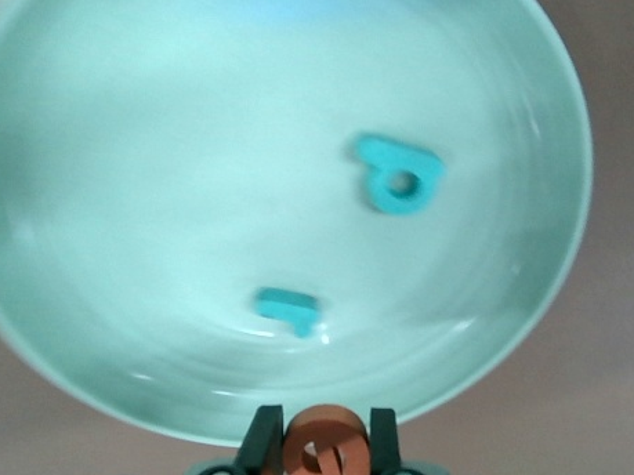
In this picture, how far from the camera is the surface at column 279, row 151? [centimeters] Measured from the camera, the surface at column 279, row 151 is 18.0 cm away.
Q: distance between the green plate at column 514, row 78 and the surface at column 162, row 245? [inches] Between the green plate at column 514, row 78 and the surface at column 162, row 245, the distance is 5.2 in.
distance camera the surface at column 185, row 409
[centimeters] The range from the camera to the surface at column 185, row 409 is 22.0 cm.
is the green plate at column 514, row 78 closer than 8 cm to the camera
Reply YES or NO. NO.
